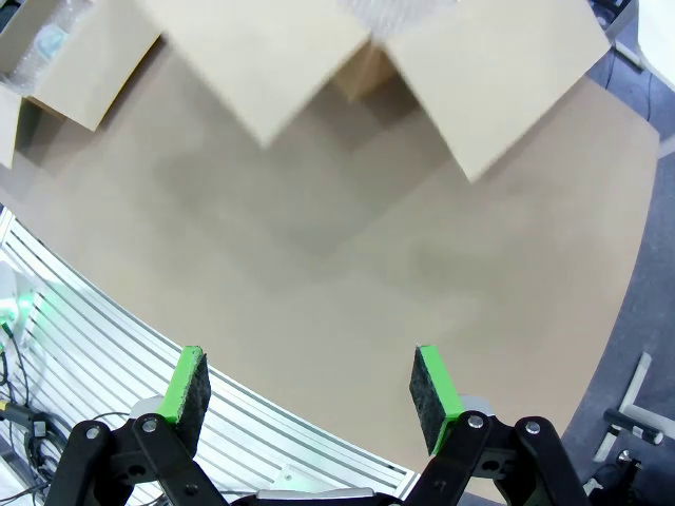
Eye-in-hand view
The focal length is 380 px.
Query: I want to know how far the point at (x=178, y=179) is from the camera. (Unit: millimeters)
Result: ~453 mm
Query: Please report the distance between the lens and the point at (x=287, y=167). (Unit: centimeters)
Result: ~44.5 cm
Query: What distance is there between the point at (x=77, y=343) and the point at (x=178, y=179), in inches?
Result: ~15.9 in
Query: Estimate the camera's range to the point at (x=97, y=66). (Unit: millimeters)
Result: ~401 mm
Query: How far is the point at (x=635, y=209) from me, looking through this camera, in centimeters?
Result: ~41.4 cm
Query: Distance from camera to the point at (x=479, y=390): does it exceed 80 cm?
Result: No
